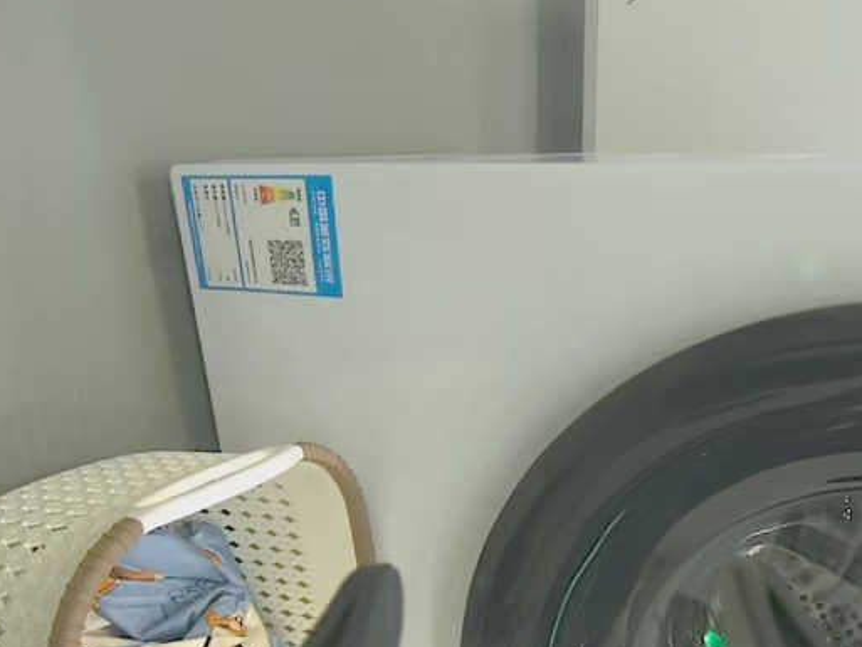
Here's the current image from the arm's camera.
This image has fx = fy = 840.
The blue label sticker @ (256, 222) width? Around 6.3 centimetres, I'd say.
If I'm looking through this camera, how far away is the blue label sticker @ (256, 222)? Depth: 46.7 centimetres.
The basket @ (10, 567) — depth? That's 35.9 centimetres.
